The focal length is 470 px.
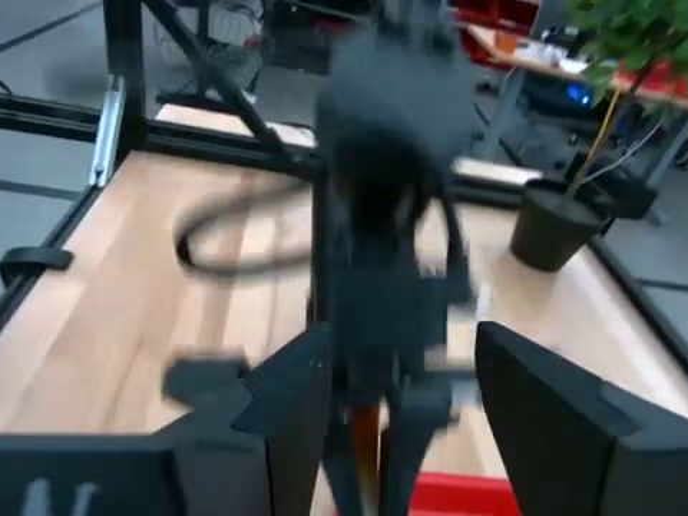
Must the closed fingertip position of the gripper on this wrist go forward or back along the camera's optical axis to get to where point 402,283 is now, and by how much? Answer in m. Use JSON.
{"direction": "forward", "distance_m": 0.079}

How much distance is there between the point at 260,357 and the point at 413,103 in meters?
0.320

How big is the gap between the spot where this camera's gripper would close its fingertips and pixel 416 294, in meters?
0.078

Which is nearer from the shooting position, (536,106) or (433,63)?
(433,63)

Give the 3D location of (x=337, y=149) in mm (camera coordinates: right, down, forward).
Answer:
(-3, -43, 188)

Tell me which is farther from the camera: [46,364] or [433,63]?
[46,364]

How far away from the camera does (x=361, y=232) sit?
0.214 meters

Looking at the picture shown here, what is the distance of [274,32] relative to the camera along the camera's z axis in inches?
132.65

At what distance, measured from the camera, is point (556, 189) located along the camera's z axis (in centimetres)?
64.6

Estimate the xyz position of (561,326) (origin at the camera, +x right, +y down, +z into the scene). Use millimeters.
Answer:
(265, 83, 559)

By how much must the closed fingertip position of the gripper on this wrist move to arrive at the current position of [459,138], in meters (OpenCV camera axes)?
(0.029, -0.064, 0.064)

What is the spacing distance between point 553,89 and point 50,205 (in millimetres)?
2991

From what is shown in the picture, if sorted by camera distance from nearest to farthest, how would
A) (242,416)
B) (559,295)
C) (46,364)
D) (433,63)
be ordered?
1. (242,416)
2. (433,63)
3. (46,364)
4. (559,295)

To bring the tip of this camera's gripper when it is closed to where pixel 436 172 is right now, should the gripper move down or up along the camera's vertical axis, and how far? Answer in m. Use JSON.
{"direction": "up", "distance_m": 0.053}

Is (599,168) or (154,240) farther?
(599,168)

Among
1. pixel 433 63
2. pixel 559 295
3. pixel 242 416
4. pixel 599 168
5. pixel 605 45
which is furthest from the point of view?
pixel 599 168

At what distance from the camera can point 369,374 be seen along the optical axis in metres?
0.197

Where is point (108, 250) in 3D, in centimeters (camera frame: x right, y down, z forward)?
(-25.1, -0.8, 50.1)

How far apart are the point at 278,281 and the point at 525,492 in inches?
17.74

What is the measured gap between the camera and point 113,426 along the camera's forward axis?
35.4 cm

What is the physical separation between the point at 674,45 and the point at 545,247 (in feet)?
0.889

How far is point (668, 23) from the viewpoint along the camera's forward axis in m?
0.414

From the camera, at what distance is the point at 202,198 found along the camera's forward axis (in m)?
0.612

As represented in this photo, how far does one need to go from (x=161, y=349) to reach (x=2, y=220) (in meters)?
1.717

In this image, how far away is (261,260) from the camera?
54.0 cm

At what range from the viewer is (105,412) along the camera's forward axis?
1.183 ft

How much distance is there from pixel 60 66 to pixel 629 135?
3862 mm
